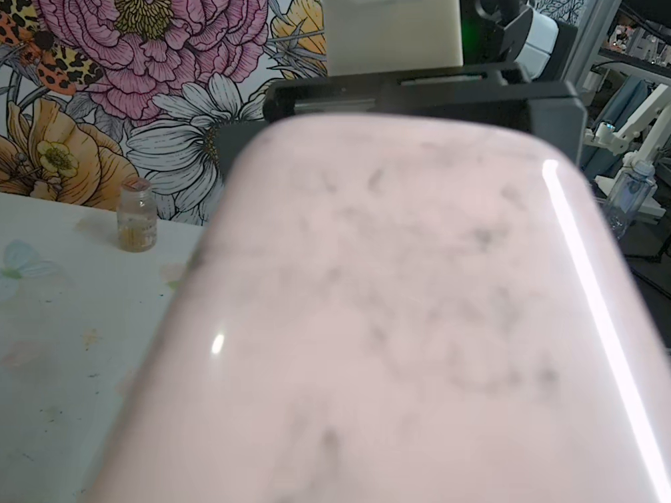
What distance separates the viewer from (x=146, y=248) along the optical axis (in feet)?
2.350

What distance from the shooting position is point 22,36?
0.693 metres

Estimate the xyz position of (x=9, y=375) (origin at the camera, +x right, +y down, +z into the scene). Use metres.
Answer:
(-0.339, 0.122, 0.524)

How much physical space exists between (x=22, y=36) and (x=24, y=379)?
0.464 m

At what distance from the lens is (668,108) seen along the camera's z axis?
1.084 meters

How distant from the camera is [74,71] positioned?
2.351 ft

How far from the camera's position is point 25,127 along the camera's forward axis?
0.767m

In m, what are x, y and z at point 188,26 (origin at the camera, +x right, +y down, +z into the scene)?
(-0.210, -0.309, 0.679)

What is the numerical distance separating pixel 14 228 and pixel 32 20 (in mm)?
278

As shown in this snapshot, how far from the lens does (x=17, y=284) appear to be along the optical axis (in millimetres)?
623

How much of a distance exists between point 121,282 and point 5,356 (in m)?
0.150

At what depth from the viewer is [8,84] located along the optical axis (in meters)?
0.729

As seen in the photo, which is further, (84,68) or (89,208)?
(89,208)

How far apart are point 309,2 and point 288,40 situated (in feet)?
0.199

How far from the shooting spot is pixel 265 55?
69.6 centimetres

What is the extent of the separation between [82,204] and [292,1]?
49.3 cm

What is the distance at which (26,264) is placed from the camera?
2.143ft

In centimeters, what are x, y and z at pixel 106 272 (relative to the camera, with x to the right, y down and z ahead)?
(-31.0, 2.6, 66.7)

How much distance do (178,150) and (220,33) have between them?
0.198 meters
